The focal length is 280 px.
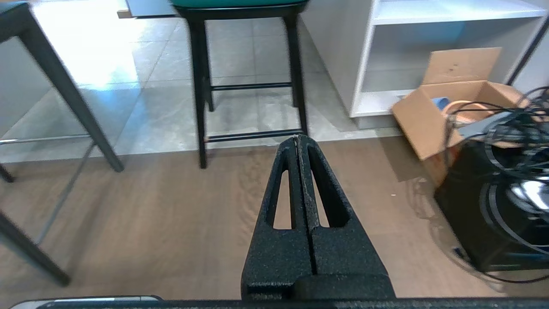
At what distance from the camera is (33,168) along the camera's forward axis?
103.1cm

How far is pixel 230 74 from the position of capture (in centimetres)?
153.8

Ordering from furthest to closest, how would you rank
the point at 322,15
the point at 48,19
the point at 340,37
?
the point at 48,19 → the point at 322,15 → the point at 340,37

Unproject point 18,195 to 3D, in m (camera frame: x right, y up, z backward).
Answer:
(-0.882, -0.138, -0.942)

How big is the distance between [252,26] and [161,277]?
1.868 m

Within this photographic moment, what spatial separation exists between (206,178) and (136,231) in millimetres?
274

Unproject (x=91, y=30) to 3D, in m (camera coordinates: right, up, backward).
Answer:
(-1.390, 0.946, -2.072)

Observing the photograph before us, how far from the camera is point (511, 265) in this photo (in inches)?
27.70

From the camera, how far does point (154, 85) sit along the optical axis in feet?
4.790

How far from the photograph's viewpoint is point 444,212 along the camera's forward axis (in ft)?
2.783

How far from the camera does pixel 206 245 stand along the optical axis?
0.798 m

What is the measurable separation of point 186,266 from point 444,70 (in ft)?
3.426

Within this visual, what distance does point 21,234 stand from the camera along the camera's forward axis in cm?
60.3

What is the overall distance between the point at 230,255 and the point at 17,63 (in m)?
1.368

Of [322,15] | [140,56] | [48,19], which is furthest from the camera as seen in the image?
[48,19]

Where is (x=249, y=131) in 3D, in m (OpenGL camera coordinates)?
(-0.108, 0.102, -1.168)

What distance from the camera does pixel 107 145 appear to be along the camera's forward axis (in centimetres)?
92.8

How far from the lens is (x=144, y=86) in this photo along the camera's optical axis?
4.771 feet

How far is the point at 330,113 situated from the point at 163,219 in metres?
0.807

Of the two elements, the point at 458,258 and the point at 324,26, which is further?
the point at 324,26

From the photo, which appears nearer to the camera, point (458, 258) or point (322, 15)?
point (458, 258)

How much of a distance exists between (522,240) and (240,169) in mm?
791

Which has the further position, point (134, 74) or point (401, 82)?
point (134, 74)
